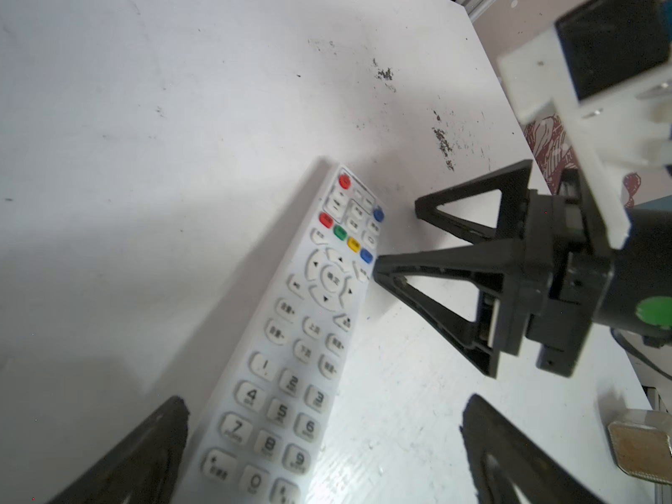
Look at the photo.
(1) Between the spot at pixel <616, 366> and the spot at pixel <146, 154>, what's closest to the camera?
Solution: The spot at pixel <146, 154>.
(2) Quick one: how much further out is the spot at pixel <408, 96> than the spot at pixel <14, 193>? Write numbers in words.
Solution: Nineteen centimetres.
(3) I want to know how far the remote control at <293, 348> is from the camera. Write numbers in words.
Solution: Twelve centimetres.
